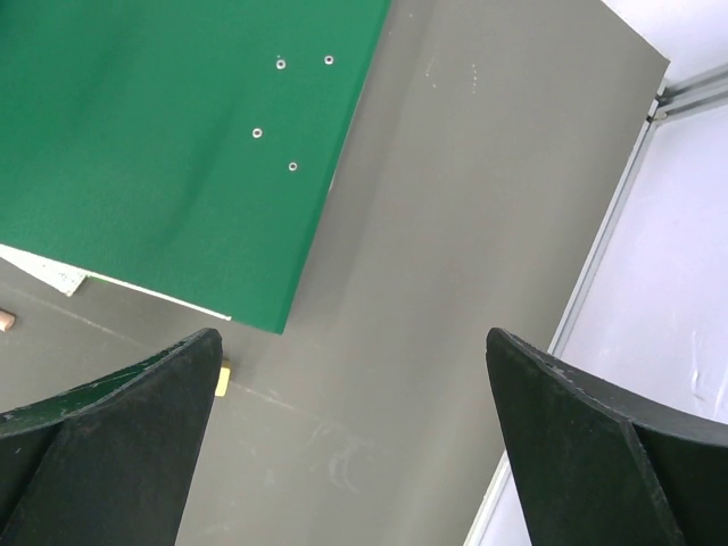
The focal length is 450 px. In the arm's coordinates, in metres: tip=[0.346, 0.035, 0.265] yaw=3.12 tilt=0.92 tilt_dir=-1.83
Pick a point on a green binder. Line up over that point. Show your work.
Green binder: pixel (173, 131)
Where the gripper would land: (281, 308)
Gap right in the picture ≈ -0.073 m
Gap up in the picture ≈ 0.121 m
Picture right, in the arm's axes = (cos(yaw), sin(yaw)) = (cos(3.12), sin(3.12)) = (-1.000, 0.022)
Picture up, in the arm's axes = (-sin(yaw), cos(yaw)) = (-0.022, -1.000)
Move = gap right × picture right + gap up × picture up = -0.073 × (-1.000, 0.022) + 0.121 × (-0.022, -1.000) = (0.070, -0.123) m
Target = tip + move = (0.346, 0.035) + (0.070, -0.123) = (0.416, -0.088) m
Distance to move = √(0.070² + (-0.123)²) = 0.142 m
Already lined up (within 0.02 m)? 0.142 ≥ 0.02, so no
